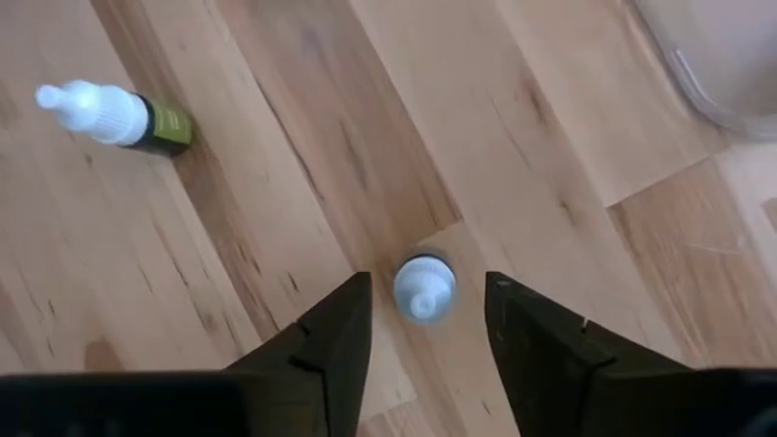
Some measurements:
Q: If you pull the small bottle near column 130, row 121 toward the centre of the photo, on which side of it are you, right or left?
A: right
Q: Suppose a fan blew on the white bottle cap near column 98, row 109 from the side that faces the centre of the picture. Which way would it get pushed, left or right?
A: left
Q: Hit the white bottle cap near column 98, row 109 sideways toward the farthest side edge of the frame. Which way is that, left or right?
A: right
